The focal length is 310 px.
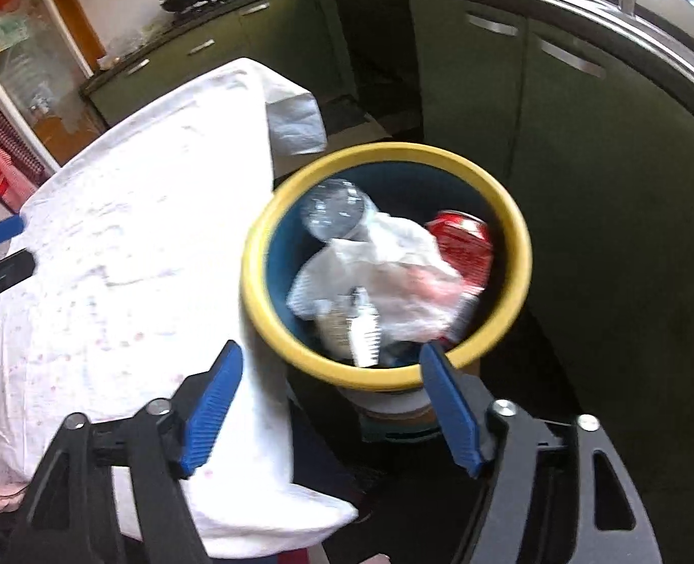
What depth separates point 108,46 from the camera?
1.004 metres

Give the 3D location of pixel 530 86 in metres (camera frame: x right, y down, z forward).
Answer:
(0.323, -0.329, 0.388)

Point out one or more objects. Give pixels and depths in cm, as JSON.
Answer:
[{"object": "bottle", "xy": [335, 210], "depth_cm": 27.6}]

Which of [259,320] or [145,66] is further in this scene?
[145,66]

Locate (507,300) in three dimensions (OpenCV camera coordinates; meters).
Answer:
(0.107, 0.013, 0.187)

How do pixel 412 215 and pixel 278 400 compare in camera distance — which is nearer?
pixel 278 400

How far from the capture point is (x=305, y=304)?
0.283 meters

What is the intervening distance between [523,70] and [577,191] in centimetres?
22.9

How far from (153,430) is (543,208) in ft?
2.203

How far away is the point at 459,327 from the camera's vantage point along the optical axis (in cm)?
21.3

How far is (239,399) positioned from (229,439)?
0.103 feet

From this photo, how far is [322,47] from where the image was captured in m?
1.258

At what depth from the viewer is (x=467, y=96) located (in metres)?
0.586

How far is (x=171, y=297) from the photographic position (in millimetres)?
189

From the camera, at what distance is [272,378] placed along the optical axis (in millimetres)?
246

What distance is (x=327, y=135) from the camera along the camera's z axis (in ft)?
4.648

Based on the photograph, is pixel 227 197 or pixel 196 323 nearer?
pixel 196 323

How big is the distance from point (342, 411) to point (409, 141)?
0.957 m
